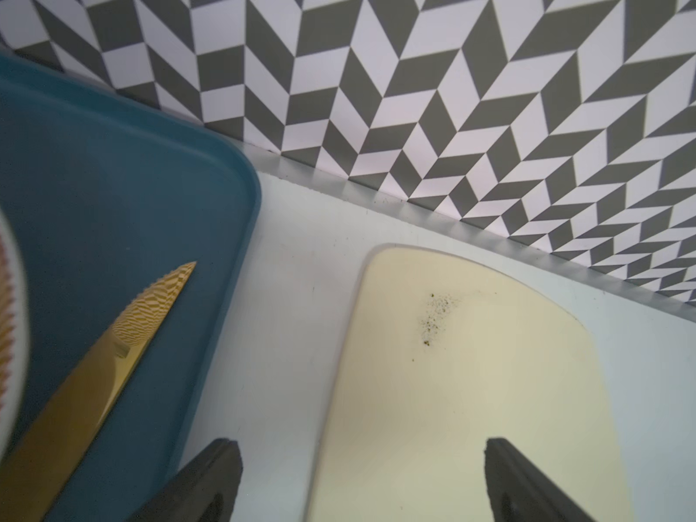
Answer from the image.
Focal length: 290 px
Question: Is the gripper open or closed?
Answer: The gripper is open.

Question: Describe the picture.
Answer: A gripper's two dark fingertips are over a white surface with a cream board marked by dark specks, beside a blue tray holding a knife and part of a round, pale-rimmed object, with a patterned backdrop behind.

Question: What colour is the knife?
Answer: The knife is gold.

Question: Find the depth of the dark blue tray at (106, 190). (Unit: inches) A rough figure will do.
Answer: about 6 in

